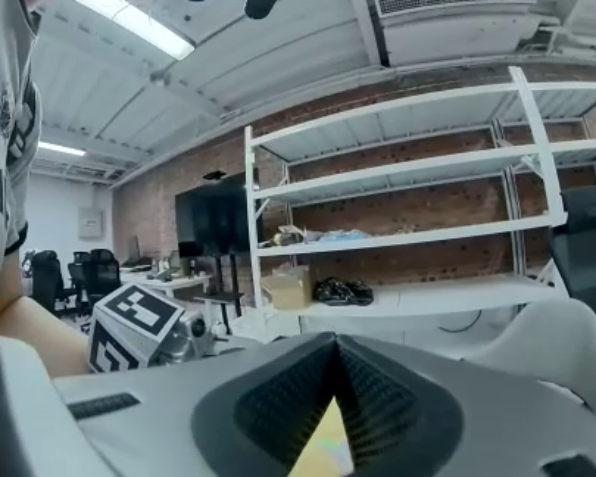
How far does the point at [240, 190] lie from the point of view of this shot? 1.8 meters
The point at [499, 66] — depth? 1.1 meters
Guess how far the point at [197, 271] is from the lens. 2.5 meters
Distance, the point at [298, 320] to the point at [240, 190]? 1.2 meters
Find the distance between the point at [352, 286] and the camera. 1.3 meters
